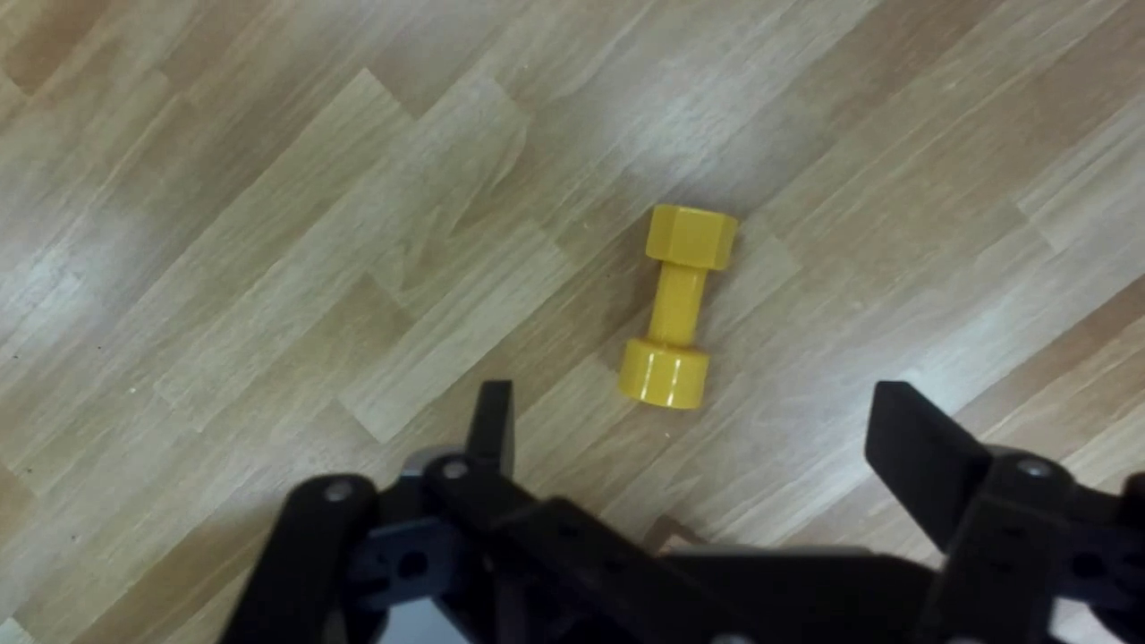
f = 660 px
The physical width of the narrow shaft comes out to 15 millimetres.
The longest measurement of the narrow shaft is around 28 millimetres.
